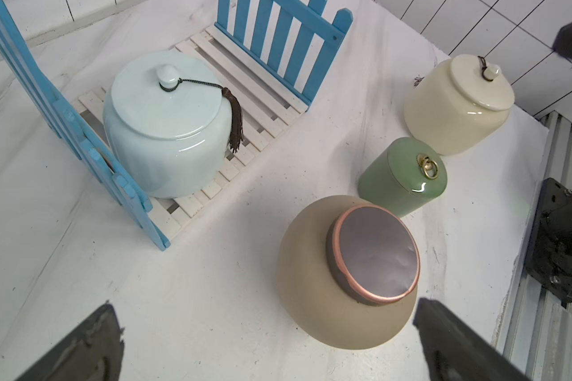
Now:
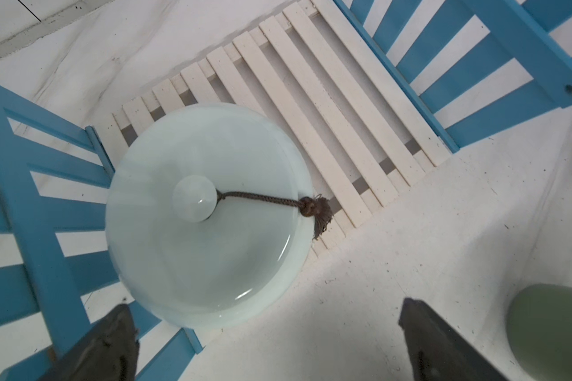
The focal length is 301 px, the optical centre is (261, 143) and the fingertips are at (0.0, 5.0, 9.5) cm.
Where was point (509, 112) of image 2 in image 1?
[322, 67]
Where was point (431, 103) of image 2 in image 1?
[290, 80]
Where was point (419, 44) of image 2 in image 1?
[274, 44]
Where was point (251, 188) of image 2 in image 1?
[195, 79]
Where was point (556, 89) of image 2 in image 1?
[331, 40]
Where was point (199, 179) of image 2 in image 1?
[171, 69]
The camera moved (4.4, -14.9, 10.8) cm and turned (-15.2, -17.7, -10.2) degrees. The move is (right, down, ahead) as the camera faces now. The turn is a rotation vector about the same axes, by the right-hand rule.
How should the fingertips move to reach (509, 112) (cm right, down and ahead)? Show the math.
Match in image 1: (322, 67)
Lens distortion: small
Without the rotation = (322, 67) rotated by (15.2, 17.7, 10.2) degrees = (469, -19)
Parallax in y = -19 − 112 = -131 px
Pixels from centre = -19 − 143 = -162 px
Depth = (focal length × move down − pixels from centre × move ahead) ÷ parallax = (301 × (-14.9) − (-162) × 10.8) ÷ (-131) = (-4484.9 − (-1749.6)) ÷ (-131) = -2735.3 ÷ (-131) = 20.9 cm
Right of the camera = (x − centre x) × depth ÷ focal length = (509 − 261) × 20.9 ÷ 301 = 17.2 cm
Down from the camera = (y − centre y) × depth ÷ focal length = (112 − 143) × 20.9 ÷ 301 = -2.2 cm
From the fingertips = (right, down, depth) − fingertips = (17.2, -2.2, 20.9) − (0.0, 5.0, 9.5) = (17.2, -7.2, 11.4) cm
Between the fingers? no
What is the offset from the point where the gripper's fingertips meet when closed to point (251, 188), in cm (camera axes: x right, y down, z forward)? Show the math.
Match in image 1: (195, 79)
Lens distortion: small
Without the rotation = (195, 79) rotated by (15.2, 17.7, 10.2) degrees = (308, -14)
Parallax in y = -14 − 188 = -202 px
Pixels from centre = -14 − 143 = -157 px
Depth = (focal length × move down − pixels from centre × move ahead) ÷ parallax = (301 × (-14.9) − (-157) × 10.8) ÷ (-202) = (-4484.9 − (-1695.6)) ÷ (-202) = -2789.3 ÷ (-202) = 13.8 cm
Right of the camera ≈ -0.5 cm
Down from the camera ≈ 1.9 cm
From the fingertips = (right, down, depth) − fingertips = (-0.5, 1.9, 13.8) − (0.0, 5.0, 9.5) = (-0.5, -3.1, 4.3) cm
Between the fingers? no
